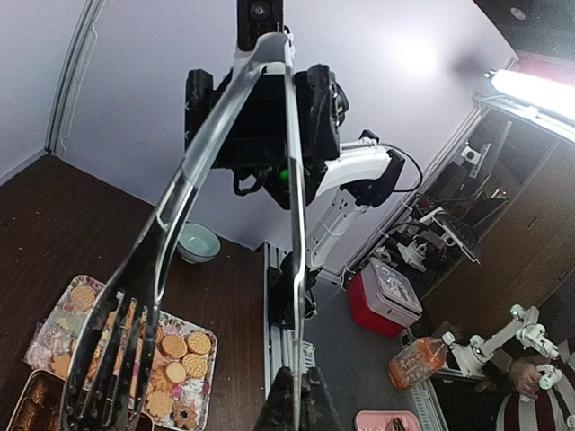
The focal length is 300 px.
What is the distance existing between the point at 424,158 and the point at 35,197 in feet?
3.312

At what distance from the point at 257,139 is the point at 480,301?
2.975 metres

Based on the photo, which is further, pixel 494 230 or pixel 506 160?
pixel 506 160

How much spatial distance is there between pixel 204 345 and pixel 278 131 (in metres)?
0.447

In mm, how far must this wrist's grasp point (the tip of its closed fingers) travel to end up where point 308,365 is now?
590

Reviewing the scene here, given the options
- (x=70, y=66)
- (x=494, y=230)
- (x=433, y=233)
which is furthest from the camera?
(x=494, y=230)

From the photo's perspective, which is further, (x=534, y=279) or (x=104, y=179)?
(x=534, y=279)

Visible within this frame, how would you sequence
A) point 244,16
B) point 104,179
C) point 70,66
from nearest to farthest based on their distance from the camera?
point 244,16 < point 70,66 < point 104,179

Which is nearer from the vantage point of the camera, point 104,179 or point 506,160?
point 104,179

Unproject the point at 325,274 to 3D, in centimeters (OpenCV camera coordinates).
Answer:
(9.8, 15.9, 95.7)

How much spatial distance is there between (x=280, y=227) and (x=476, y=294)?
2502 mm

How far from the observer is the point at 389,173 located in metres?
0.519

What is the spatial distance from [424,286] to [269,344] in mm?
3120

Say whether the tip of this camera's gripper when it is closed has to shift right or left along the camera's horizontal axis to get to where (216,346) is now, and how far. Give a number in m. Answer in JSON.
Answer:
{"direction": "left", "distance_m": 0.149}

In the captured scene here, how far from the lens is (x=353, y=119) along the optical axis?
734 mm

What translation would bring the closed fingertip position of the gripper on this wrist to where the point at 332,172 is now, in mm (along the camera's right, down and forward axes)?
(50, -124, 315)

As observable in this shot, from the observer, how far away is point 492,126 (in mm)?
672

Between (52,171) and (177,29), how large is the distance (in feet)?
1.569

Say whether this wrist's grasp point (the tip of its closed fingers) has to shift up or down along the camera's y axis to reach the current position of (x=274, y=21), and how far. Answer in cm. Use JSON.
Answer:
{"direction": "up", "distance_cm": 20.6}

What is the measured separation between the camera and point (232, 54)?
0.630 meters

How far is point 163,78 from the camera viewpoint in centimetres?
64.4

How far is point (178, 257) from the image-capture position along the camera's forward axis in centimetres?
67.0

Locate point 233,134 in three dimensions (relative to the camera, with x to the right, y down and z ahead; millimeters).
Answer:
(-46, -67, 215)

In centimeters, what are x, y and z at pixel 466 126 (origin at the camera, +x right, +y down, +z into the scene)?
(48.5, -27.8, 73.3)

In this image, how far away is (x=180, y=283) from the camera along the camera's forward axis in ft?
2.013

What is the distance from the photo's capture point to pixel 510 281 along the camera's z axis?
2.234 m

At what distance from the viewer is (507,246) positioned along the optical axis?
2391 mm
